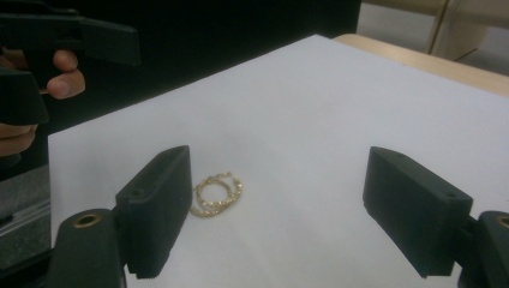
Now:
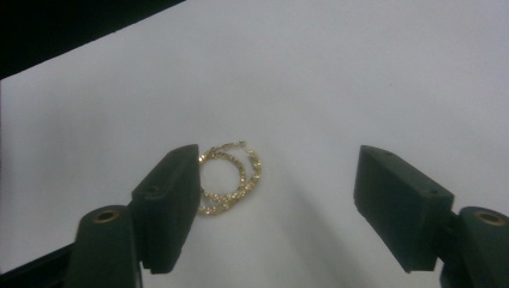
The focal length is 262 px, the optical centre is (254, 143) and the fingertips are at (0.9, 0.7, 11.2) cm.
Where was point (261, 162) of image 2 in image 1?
[242, 184]
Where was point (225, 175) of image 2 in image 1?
[217, 193]
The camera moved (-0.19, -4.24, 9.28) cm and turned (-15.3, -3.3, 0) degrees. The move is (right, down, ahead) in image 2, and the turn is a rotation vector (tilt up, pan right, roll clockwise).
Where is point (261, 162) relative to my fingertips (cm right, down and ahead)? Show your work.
In image 1: (242, 184)
Lens distortion: small
With the camera's turn undone = (242, 184) rotated by (15.3, 3.3, 0) degrees = (257, 114)
Disparity in y = 114 - 162 = -48 px
Pixels from centre = 114 - 143 = -29 px
Depth = (focal length * move down - pixels from centre * move ahead) / disparity = (262 * (-4.24) - (-29) * 9.28) / (-48) = (-1110.88 - (-269.12)) / (-48) = -841.76 / (-48) = 17.5 cm
Right of the camera = (x - centre x) * depth / focal length = (261 - 254) * 17.5 / 262 = 0.5 cm
Down from the camera = (y - centre y) * depth / focal length = (162 - 143) * 17.5 / 262 = 1.3 cm
From the fingertips = (right, down, depth) - fingertips = (0.5, 1.3, 17.5) - (0.9, 0.7, 11.2) = (-0.4, 0.6, 6.3) cm
Is that point where the fingertips would close? no
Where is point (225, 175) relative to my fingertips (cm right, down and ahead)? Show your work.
In image 1: (217, 193)
Lens distortion: small
With the camera's turn undone = (217, 193) rotated by (15.3, 3.3, 0) degrees = (233, 122)
Disparity in y = 122 - 175 = -53 px
Pixels from centre = 122 - 143 = -21 px
Depth = (focal length * move down - pixels from centre * move ahead) / disparity = (262 * (-4.24) - (-21) * 9.28) / (-53) = (-1110.88 - (-194.88)) / (-53) = -916 / (-53) = 17.3 cm
Right of the camera = (x - centre x) * depth / focal length = (225 - 254) * 17.3 / 262 = -1.9 cm
Down from the camera = (y - centre y) * depth / focal length = (175 - 143) * 17.3 / 262 = 2.1 cm
From the fingertips = (right, down, depth) - fingertips = (-1.9, 2.1, 17.3) - (0.9, 0.7, 11.2) = (-2.8, 1.4, 6.1) cm
Is that point where the fingertips would close? no
